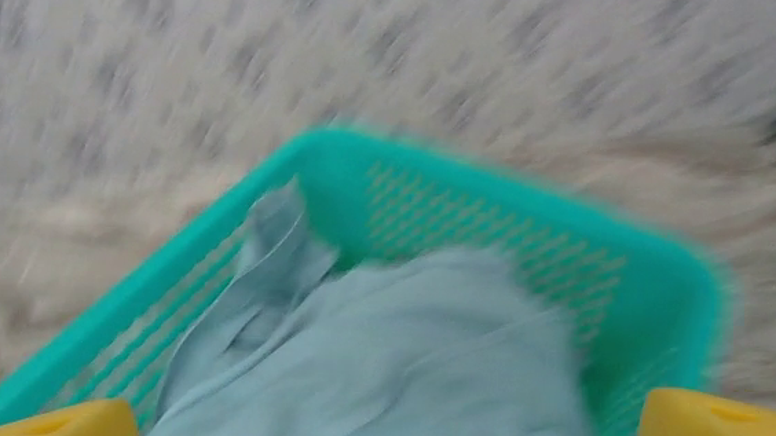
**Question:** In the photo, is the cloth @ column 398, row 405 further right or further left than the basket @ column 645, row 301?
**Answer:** left

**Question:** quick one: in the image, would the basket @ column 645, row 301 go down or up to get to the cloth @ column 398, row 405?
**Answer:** down

